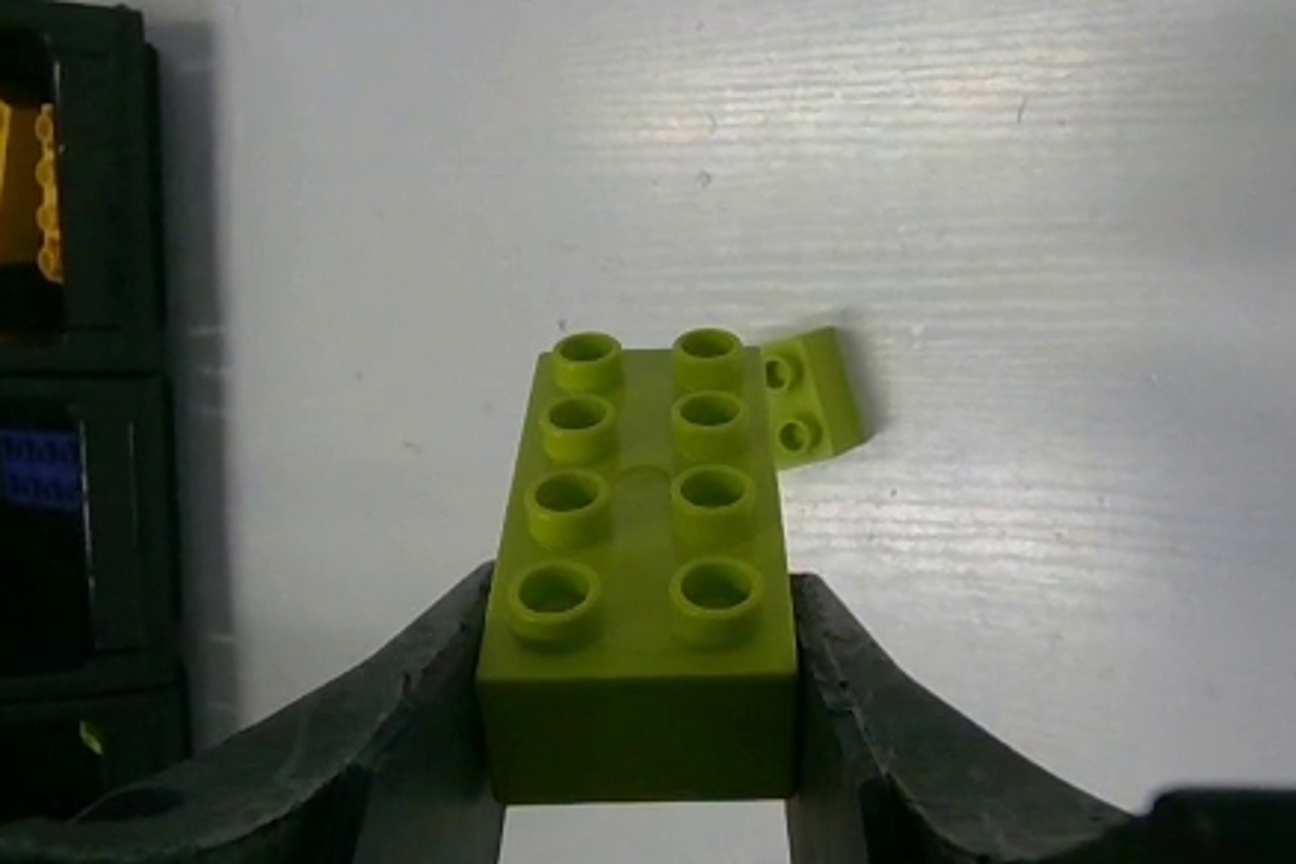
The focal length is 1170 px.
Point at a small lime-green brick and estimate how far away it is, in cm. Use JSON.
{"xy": [640, 664], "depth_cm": 11.7}
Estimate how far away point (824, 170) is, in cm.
29.1
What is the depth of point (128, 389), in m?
0.403
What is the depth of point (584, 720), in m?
0.119
